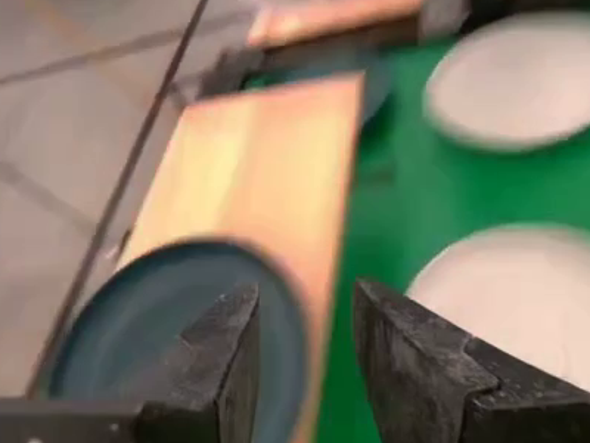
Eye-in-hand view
Say the depth of pixel (493, 93).
(A) 0.56 meters (B) 0.38 meters (C) 0.82 meters (D) 0.26 meters
Answer: (A) 0.56 meters
Say the depth of pixel (207, 25).
(A) 3.50 meters (B) 2.48 meters
Answer: (B) 2.48 meters
Say the depth of pixel (103, 172).
(A) 2.08 meters (B) 8.85 meters (C) 4.29 meters (D) 1.01 meters
Answer: (A) 2.08 meters
Say the depth of pixel (176, 67).
(A) 0.34 meters (B) 0.65 meters (C) 1.24 meters (D) 2.35 meters
Answer: (D) 2.35 meters
